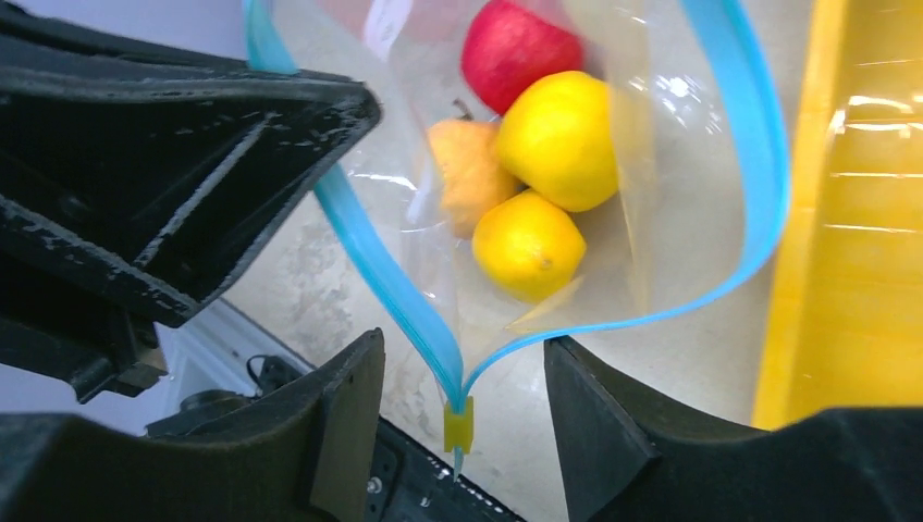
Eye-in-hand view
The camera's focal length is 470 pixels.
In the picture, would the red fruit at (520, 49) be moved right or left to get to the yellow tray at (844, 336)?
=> right
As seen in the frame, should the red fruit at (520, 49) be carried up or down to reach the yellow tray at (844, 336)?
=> down
